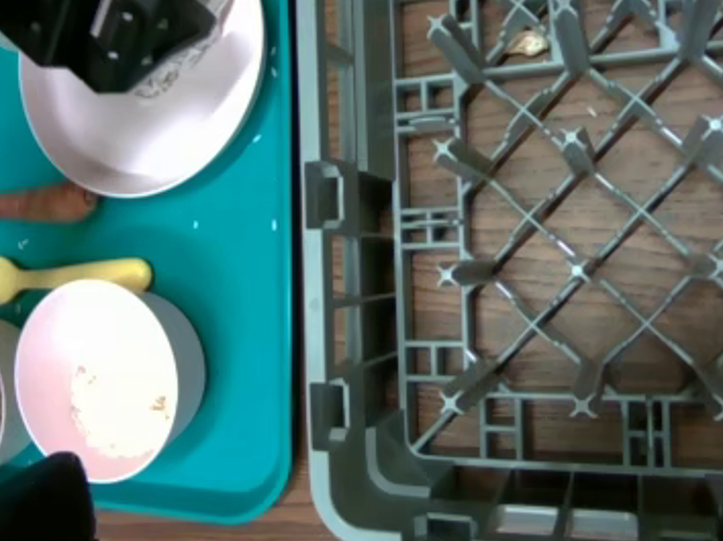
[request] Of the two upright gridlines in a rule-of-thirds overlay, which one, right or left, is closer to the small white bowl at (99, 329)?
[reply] Left
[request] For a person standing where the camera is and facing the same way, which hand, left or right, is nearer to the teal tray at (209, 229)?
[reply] Left
